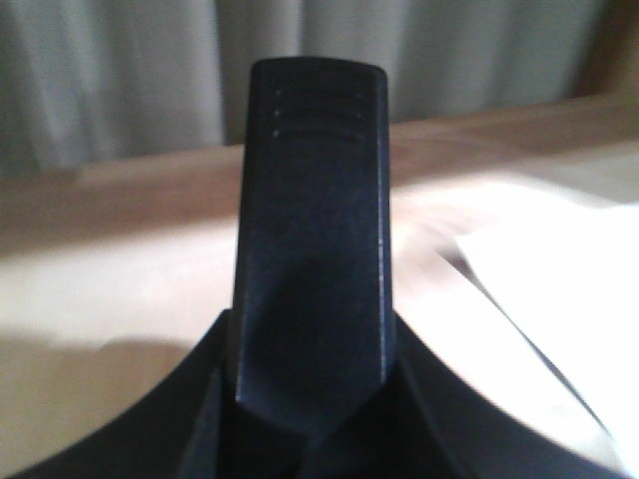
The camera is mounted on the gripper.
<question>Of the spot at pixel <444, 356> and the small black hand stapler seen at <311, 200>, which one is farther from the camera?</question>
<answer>the spot at pixel <444, 356></answer>
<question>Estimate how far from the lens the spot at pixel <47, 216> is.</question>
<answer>33.1 centimeters</answer>
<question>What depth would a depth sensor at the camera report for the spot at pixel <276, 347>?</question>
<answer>8.7 centimeters</answer>
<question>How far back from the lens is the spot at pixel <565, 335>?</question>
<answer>27.4 centimeters</answer>
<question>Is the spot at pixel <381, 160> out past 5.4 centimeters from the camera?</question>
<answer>yes</answer>
